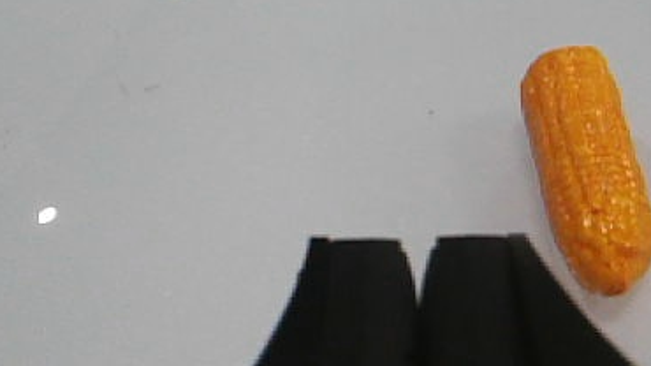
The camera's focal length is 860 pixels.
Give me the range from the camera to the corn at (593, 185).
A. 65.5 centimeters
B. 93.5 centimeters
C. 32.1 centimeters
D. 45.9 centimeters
C.
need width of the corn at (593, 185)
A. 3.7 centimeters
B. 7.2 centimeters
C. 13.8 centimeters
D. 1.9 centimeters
A.
